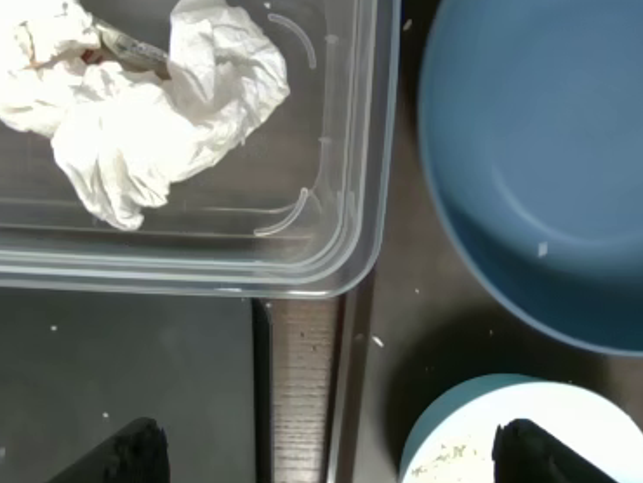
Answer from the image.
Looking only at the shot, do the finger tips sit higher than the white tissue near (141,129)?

No.

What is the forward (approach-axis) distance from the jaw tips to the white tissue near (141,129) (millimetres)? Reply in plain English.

The along-axis distance from the fingertips to the white tissue near (141,129) works out to 128 millimetres.

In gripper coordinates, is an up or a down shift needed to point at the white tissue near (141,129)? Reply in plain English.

For pointing at the white tissue near (141,129), the required vertical shift in the gripper's own frame is up.

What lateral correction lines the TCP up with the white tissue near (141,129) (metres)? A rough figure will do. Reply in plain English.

Centering the tool tip on the white tissue near (141,129) calls for a sideways translation of 0.07 metres to the left.

